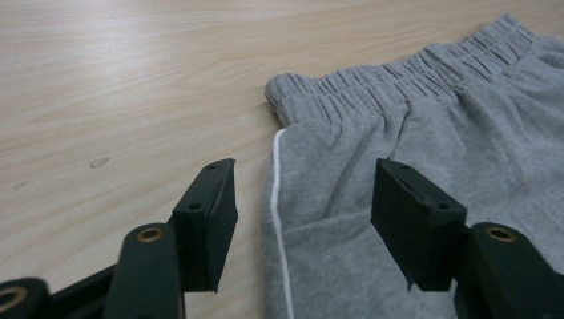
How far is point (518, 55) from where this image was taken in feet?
0.815

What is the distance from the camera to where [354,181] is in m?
0.159

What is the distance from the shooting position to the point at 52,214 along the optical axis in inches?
5.06

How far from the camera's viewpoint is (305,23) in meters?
0.245

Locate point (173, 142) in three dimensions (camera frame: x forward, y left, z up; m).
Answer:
(0.159, 0.060, 0.009)

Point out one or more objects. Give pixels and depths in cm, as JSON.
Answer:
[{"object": "garment", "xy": [399, 133], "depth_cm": 18.6}]

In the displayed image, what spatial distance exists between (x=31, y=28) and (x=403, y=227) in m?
0.242

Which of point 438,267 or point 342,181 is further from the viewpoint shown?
point 342,181

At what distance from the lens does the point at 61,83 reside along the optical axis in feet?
0.544

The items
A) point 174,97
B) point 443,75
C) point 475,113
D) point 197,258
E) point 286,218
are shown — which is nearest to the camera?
point 197,258

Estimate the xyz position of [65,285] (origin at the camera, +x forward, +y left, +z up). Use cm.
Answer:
(11.6, 8.7, -5.1)

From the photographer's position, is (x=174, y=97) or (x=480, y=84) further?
(x=480, y=84)

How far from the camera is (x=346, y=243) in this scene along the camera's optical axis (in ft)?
0.434

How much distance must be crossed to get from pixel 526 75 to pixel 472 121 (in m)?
0.087

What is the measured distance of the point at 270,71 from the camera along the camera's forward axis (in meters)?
0.205

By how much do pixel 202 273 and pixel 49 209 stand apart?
0.333 feet

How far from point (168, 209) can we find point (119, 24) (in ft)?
0.478

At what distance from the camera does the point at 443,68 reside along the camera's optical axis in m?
0.222
